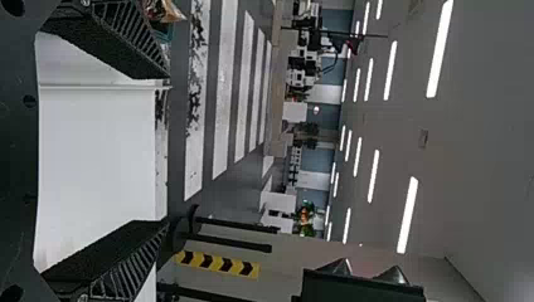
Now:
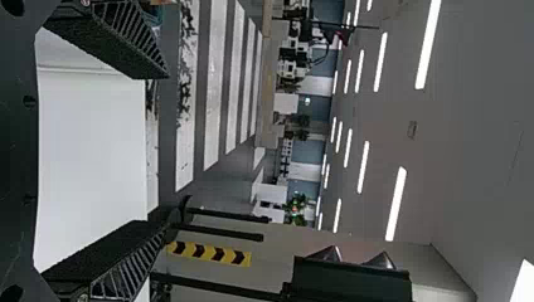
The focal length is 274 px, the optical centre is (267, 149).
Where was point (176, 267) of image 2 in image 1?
[184, 277]
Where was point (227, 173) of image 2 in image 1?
[235, 181]
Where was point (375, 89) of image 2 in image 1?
[385, 98]
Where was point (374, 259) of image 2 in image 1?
[386, 273]
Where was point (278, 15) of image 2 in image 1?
[287, 25]
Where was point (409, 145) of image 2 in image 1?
[421, 154]
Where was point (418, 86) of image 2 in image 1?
[430, 94]
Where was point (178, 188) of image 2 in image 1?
[186, 197]
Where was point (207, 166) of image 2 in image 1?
[215, 175]
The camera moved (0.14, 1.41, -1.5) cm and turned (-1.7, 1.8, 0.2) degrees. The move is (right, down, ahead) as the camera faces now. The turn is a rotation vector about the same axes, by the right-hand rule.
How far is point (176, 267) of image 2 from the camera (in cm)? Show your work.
In image 1: (184, 277)
Lens distortion: small
Corrected for the turn = (184, 277) rotated by (1.7, -1.8, -0.2) degrees = (176, 269)
Disparity in y = 269 - 267 = 2 px, too small to triangulate
Depth by eye ~ 255.6 cm
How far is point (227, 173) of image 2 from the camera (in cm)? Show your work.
In image 1: (235, 181)
Lens distortion: small
Corrected for the turn = (235, 181) rotated by (1.7, -1.8, -0.2) degrees = (226, 173)
Disparity in x = 226 - 227 = -1 px, too small to triangulate
Depth by eye ~ 447.4 cm
